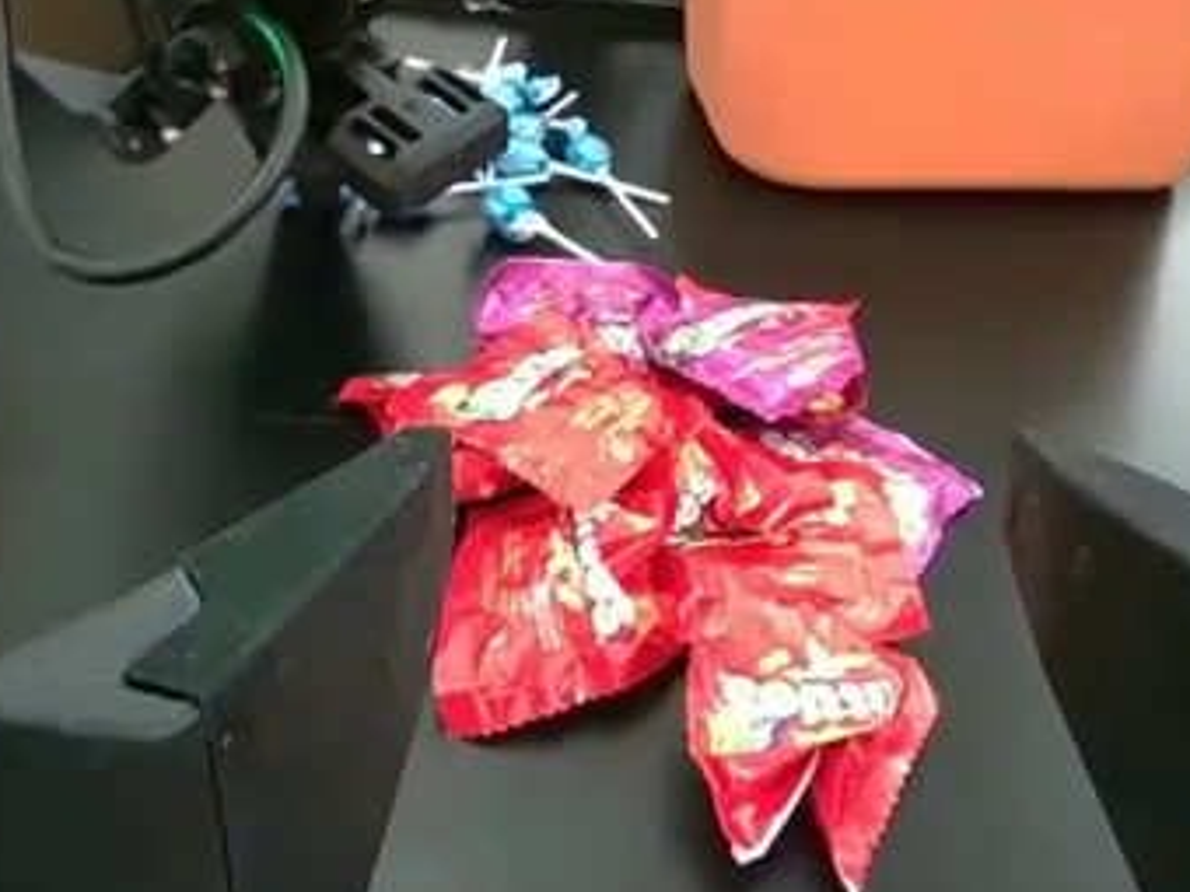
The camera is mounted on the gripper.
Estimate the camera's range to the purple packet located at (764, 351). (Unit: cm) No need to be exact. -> Around 37 cm.
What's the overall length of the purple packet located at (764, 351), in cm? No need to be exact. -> Around 7 cm.
